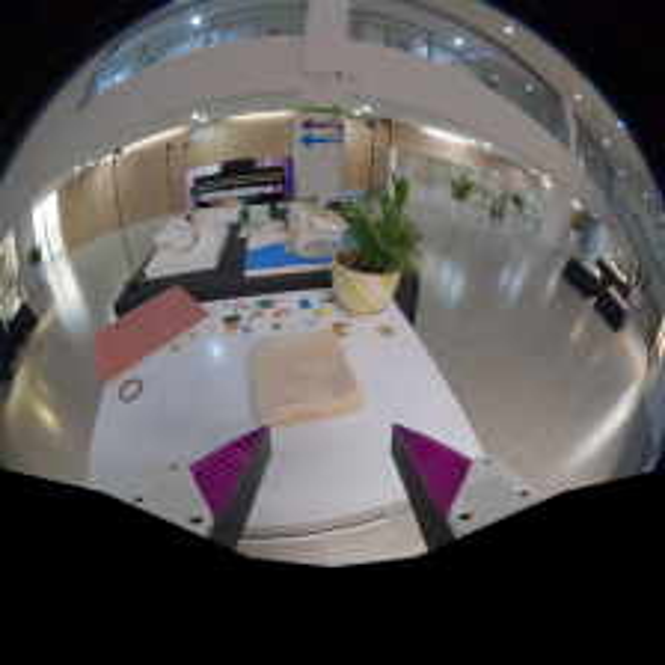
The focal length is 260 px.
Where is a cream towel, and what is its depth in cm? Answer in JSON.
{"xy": [298, 378], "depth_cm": 49.8}
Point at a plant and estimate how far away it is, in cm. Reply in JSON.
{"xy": [387, 241], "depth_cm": 54.9}
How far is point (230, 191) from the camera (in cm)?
315.3
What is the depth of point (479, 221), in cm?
531.3
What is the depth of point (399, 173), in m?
4.960
